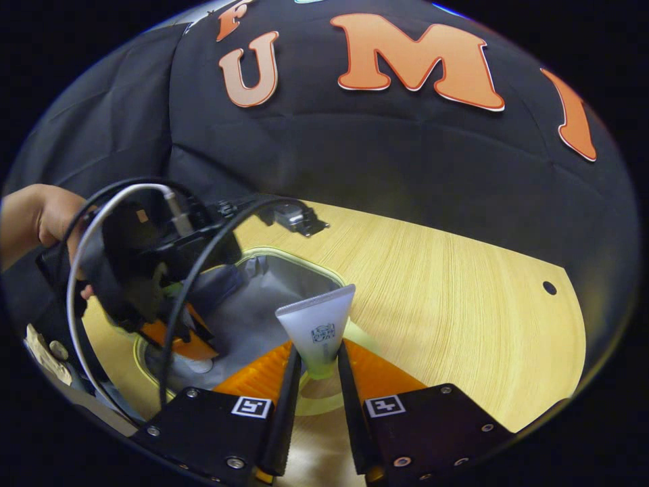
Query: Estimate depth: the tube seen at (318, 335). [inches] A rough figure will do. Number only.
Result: 4
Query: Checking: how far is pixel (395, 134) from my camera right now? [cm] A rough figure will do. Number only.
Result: 44
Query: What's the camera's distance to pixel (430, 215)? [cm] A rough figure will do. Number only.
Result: 54
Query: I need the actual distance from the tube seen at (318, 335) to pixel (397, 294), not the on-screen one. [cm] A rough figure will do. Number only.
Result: 28
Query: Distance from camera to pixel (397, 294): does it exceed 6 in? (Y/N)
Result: Y
